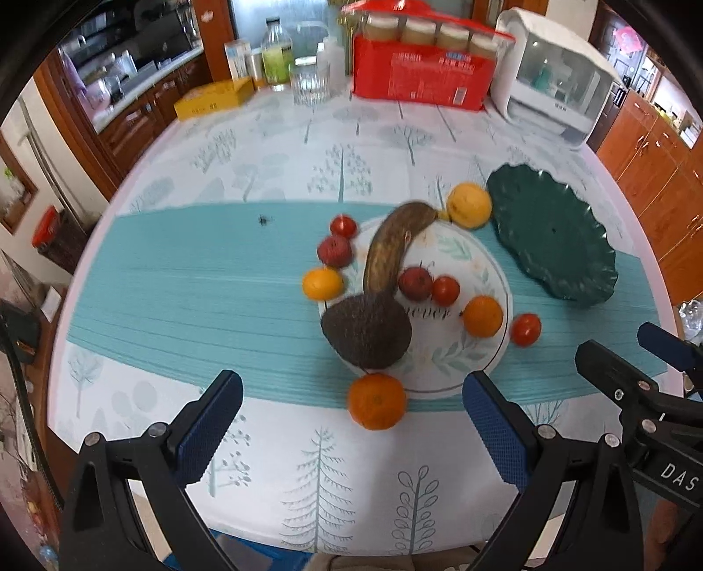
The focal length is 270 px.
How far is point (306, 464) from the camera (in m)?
0.195
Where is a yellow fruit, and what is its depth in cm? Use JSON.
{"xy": [469, 205], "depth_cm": 26.0}
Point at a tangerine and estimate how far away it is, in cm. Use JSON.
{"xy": [377, 401], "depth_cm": 18.7}
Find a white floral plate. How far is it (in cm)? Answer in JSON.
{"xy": [457, 378], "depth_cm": 22.6}
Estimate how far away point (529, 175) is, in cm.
32.3
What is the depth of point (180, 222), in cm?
30.8
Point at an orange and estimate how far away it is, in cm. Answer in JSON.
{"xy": [482, 316], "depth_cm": 21.8}
